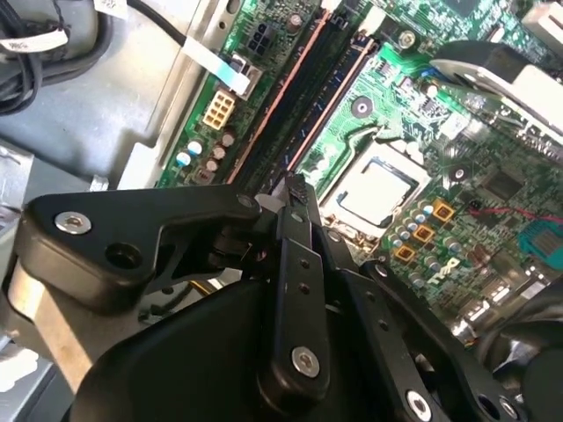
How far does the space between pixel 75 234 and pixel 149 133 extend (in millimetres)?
163

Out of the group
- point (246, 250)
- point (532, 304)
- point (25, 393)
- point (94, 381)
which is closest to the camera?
point (94, 381)

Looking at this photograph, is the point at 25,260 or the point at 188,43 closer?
the point at 25,260

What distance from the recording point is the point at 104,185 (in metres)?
0.21

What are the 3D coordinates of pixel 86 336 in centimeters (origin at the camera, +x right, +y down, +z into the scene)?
(-3.4, 2.2, 6.1)

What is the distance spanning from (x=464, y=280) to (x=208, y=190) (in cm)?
22.2

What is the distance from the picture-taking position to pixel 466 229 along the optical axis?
0.759ft

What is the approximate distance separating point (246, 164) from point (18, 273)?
14.2 centimetres

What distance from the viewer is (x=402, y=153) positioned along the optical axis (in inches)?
7.97

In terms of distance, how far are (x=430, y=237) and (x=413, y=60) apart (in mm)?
115

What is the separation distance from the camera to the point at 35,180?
20.2 cm

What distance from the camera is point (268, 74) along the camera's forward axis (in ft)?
0.60

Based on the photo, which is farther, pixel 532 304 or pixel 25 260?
pixel 532 304

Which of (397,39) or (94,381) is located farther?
(397,39)

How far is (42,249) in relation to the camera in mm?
63

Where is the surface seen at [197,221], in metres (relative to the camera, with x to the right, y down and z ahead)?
(-0.022, 0.003, 0.094)

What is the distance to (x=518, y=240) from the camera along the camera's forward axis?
0.770 feet

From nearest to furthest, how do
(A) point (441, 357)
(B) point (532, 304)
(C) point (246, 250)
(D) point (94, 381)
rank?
1. (D) point (94, 381)
2. (A) point (441, 357)
3. (C) point (246, 250)
4. (B) point (532, 304)

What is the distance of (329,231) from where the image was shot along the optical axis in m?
0.13

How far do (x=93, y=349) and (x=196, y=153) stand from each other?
150 mm

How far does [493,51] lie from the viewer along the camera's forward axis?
12.1 centimetres

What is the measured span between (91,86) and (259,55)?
0.10 meters

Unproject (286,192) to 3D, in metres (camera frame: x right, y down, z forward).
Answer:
(0.002, -0.007, 0.147)
